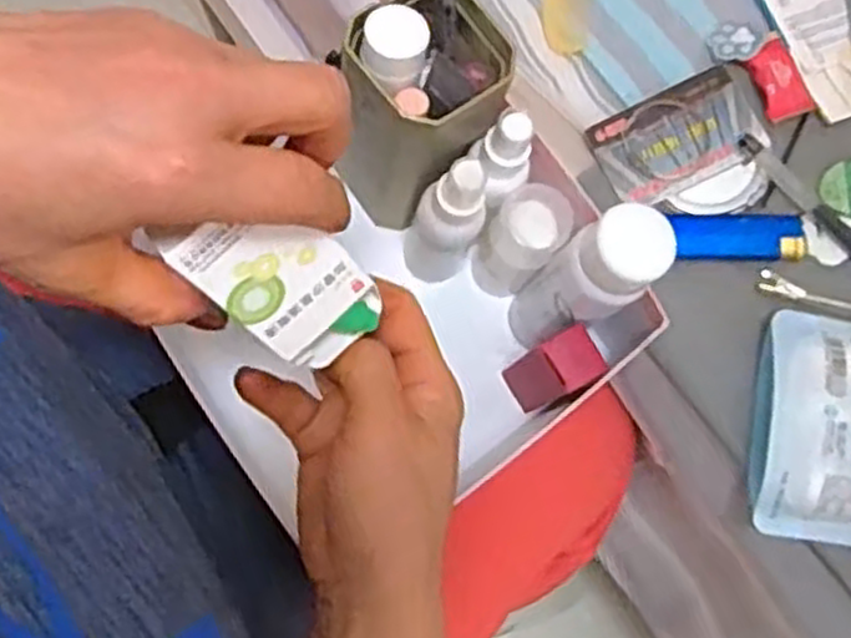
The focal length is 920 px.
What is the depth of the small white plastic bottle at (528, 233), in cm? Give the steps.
Edge pixels: (560, 192), (478, 285)
Physical size ≈ 6.4 cm
Size in pixels = √((560 − 478)² + (285 − 192)²) = 124 px
Depth = focal length × physical size / size in pixels = 920 × 6.4 / 124 = 47.5 cm
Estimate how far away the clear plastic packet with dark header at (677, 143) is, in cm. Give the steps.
Edge pixels: (605, 177), (758, 102)
Physical size ≈ 9.1 cm
Size in pixels = √((758 − 605)² + (177 − 102)²) = 170 px
Depth = focal length × physical size / size in pixels = 920 × 9.1 / 170 = 49.2 cm
